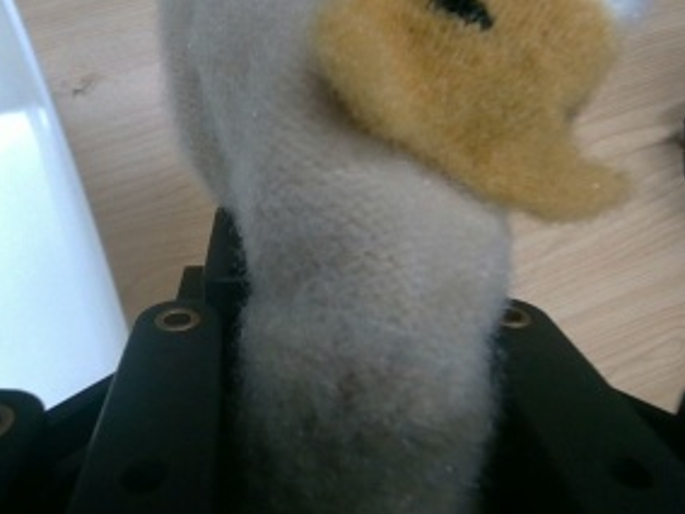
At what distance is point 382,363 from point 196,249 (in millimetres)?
199

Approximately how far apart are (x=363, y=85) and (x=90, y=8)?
237 millimetres

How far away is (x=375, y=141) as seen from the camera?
6.8 cm

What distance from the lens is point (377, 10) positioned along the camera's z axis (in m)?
0.07

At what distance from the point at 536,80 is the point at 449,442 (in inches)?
1.78

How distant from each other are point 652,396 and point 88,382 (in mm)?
320

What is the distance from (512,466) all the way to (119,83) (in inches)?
9.58

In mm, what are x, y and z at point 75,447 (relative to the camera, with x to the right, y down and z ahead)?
(-36, 26, 66)

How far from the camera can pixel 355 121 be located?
0.222ft

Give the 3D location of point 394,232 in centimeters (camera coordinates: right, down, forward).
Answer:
(0.6, -0.3, 6.6)

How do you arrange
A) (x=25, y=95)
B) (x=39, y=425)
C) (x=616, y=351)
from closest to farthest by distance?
(x=39, y=425) → (x=25, y=95) → (x=616, y=351)

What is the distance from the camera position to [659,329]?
346mm

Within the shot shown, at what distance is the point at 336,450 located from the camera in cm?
6.5

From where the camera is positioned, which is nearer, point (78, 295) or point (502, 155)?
point (502, 155)

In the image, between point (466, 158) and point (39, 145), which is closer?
point (466, 158)

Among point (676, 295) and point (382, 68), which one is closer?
point (382, 68)

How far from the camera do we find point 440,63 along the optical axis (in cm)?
6.6

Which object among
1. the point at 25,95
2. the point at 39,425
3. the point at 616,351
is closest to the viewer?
the point at 39,425

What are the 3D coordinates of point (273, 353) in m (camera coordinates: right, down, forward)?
(-0.009, 0.013, 0.069)

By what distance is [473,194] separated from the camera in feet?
0.23

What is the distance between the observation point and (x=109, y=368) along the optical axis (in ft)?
0.75

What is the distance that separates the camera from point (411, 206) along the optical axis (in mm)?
67

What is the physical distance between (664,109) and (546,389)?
36.8 centimetres
